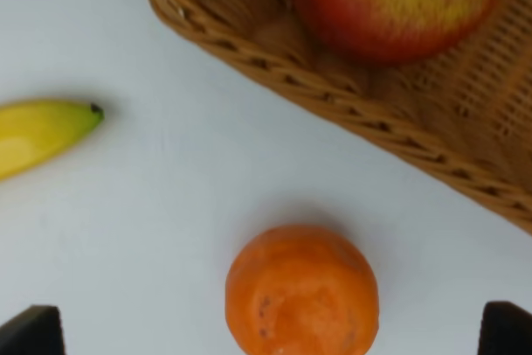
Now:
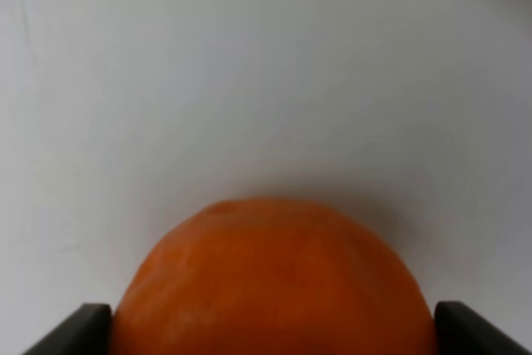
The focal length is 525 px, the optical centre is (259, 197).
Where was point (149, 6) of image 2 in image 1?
[216, 138]
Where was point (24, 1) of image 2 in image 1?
[157, 138]
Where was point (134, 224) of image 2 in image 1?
[206, 244]
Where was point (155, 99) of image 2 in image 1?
[219, 181]
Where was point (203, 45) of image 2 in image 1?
[242, 155]
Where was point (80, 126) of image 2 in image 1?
[181, 195]
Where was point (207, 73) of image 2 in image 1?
[244, 167]
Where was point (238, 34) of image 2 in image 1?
[259, 149]
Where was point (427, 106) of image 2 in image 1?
[352, 180]
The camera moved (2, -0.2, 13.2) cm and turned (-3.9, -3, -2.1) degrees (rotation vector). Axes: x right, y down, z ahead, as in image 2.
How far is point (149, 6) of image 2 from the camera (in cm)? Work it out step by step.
Match in image 1: (216, 138)
Lens distortion: small
With the camera's turn undone = (216, 138) rotated by (3.9, 3, 2.1) degrees = (246, 101)
Shift in x = 246 - 149 = 97 px
Pixels from centre = 246 - 259 = -13 px
Depth = (focal length * move right - pixels from centre * move ahead) / shift = (525 * 2 - (-13) * 13.2) / 97 = (1050 - (-171.6)) / 97 = 1221.6 / 97 = 12.6 cm
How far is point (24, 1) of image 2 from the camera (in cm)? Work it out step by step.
Match in image 1: (157, 138)
Lens distortion: small
With the camera's turn undone = (157, 138) rotated by (3.9, 3, 2.1) degrees = (187, 99)
Shift in x = 187 - 24 = 163 px
Pixels from centre = 187 - 259 = -72 px
Depth = (focal length * move right - pixels from centre * move ahead) / shift = (525 * 2 - (-72) * 13.2) / 163 = (1050 - (-950.4)) / 163 = 2000.4 / 163 = 12.3 cm
